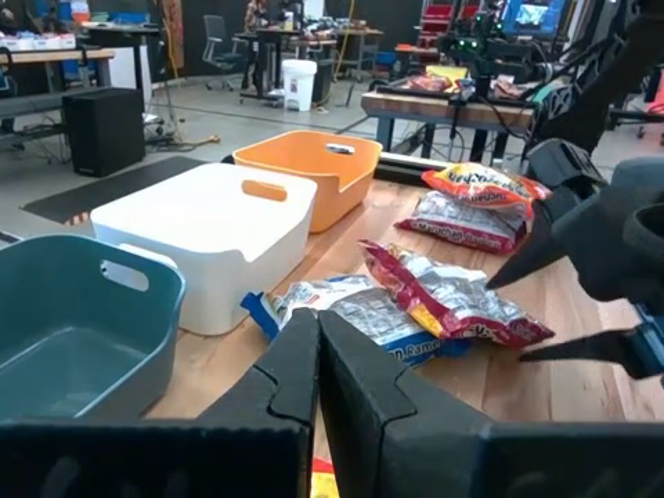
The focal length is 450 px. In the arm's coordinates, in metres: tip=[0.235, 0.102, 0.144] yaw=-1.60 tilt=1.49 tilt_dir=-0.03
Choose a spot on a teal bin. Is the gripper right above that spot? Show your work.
Teal bin: at (17, 338)
Spot straight below the gripper: below the image
Gap right in the image ≈ -0.200 m
Gap up in the image ≈ 0.179 m
Image right, in the arm's axes = (cos(yaw), sin(yaw)) = (cos(-1.60), sin(-1.60)) = (-0.029, -1.000)
Image up, in the arm's axes = (-sin(yaw), cos(yaw)) = (1.000, -0.029)
Move = gap right × image right + gap up × image up = -0.200 × (-0.029, -1.000) + 0.179 × (1.000, -0.029) = (0.185, 0.195) m
Target = tip + move = (0.235, 0.102) + (0.185, 0.195) = (0.420, 0.297) m
Distance to move = √(0.185² + 0.195²) = 0.269 m
Lined up (within 0.02 m)? 0.269 ≥ 0.02, so no
